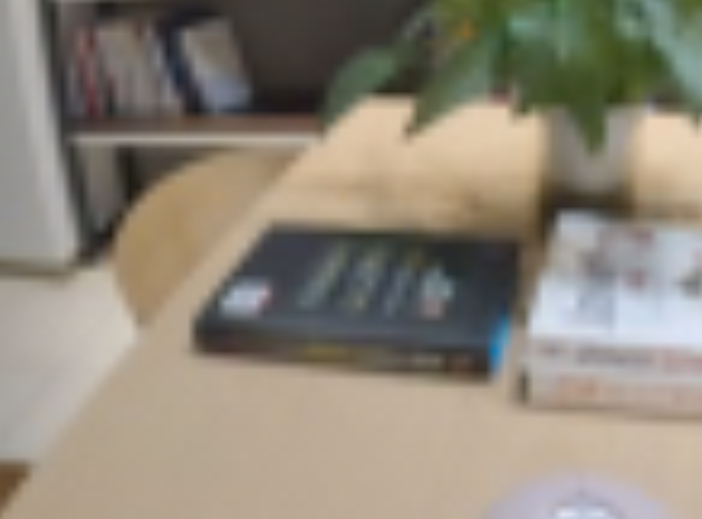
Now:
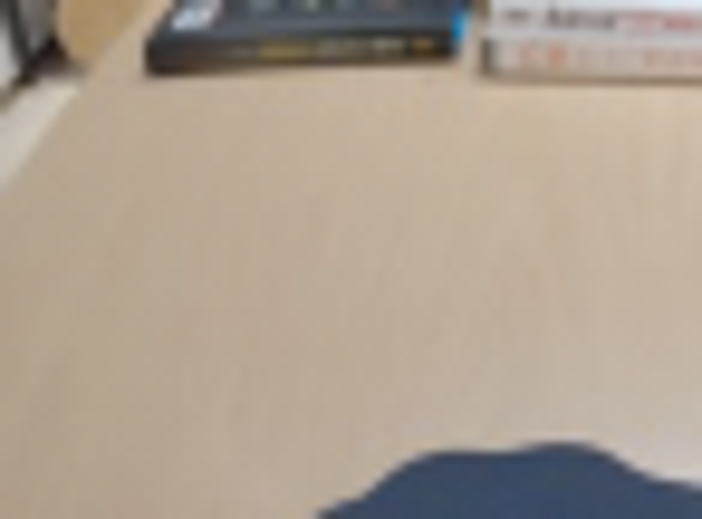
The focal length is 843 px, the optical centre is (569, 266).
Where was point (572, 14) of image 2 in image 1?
[605, 350]
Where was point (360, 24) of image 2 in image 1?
[402, 334]
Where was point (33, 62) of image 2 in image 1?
[96, 242]
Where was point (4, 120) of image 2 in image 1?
[63, 295]
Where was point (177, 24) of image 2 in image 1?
[227, 304]
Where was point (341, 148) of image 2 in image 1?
[374, 467]
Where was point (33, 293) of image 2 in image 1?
out of view
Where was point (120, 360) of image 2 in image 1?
out of view
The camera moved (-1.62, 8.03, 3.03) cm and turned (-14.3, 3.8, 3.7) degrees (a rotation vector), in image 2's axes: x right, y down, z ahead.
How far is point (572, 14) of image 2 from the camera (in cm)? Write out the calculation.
Same point in image 1: (605, 350)
Lens distortion: too large to triangulate
Depth by eye: about 55.2 cm
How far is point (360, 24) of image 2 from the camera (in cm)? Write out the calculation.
Same point in image 1: (402, 334)
Lens distortion: too large to triangulate
Depth by eye: about 57.9 cm
